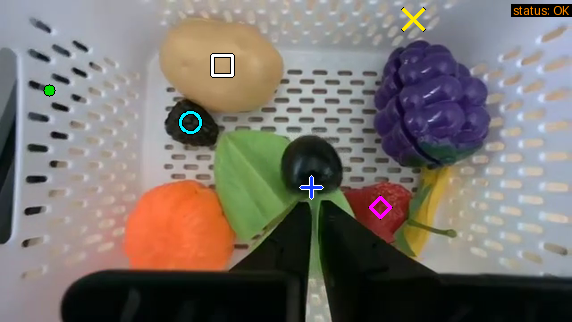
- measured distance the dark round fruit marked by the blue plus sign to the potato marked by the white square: 2.6 inches
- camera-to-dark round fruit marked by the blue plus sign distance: 4.3 inches
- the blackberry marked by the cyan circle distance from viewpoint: 5.6 inches
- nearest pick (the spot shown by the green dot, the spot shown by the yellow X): the spot shown by the green dot
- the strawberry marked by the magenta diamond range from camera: 5.5 inches
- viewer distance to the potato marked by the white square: 4.9 inches
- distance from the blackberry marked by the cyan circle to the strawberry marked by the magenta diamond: 4.0 inches
